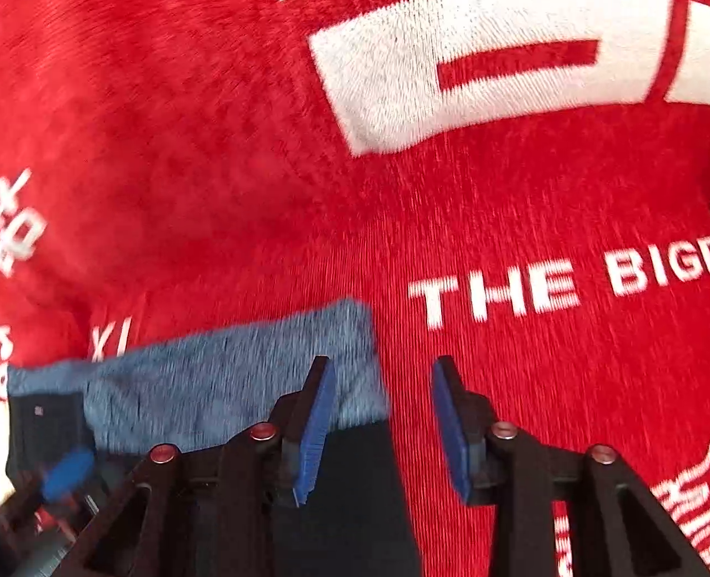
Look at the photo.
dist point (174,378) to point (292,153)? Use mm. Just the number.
158
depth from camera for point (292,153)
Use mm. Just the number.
143
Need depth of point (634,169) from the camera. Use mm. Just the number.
151
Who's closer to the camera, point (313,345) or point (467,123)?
point (467,123)
